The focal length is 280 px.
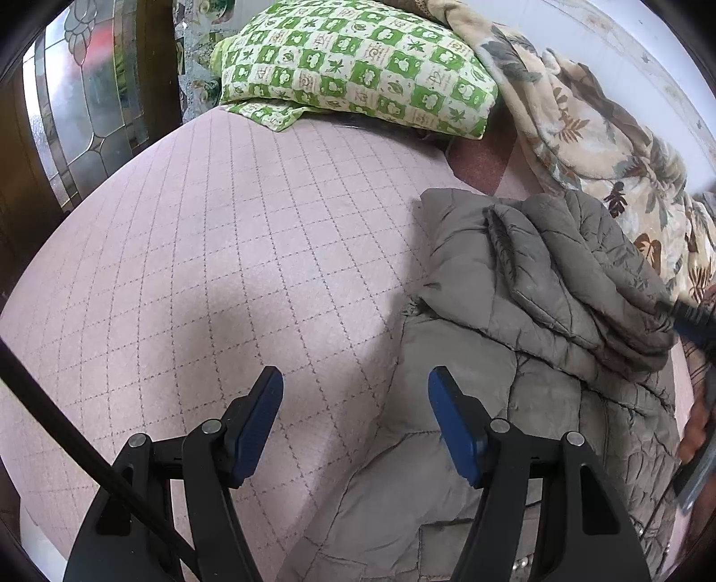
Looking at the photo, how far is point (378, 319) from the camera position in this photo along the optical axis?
0.755ft

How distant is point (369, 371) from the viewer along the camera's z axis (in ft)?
0.663

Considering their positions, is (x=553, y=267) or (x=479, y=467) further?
(x=553, y=267)

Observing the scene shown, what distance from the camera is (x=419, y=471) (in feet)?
0.436

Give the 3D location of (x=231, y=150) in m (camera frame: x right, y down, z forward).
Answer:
(-0.190, -0.227, 0.344)

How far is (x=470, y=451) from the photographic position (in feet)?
0.218

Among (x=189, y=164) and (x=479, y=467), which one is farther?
(x=189, y=164)

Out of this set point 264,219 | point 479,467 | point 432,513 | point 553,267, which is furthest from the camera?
point 264,219

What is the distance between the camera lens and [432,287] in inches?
8.11

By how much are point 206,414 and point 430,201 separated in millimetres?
298

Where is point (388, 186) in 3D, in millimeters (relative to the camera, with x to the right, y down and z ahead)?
(43, -150, 346)

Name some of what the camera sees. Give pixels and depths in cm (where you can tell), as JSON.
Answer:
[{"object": "grey quilted jacket", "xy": [537, 305], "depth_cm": 18.6}, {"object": "green-checked pillow", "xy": [358, 58]}, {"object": "floral blanket", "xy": [604, 148]}, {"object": "leaded-glass door", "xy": [90, 103]}, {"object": "pink bed cover", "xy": [202, 251], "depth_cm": 23.7}]

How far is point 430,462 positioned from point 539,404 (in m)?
0.111

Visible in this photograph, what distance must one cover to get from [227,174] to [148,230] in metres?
0.130

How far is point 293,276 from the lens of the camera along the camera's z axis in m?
0.239

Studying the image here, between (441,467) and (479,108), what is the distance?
404mm

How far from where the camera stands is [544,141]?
30.8cm

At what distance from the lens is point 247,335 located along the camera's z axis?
199 millimetres
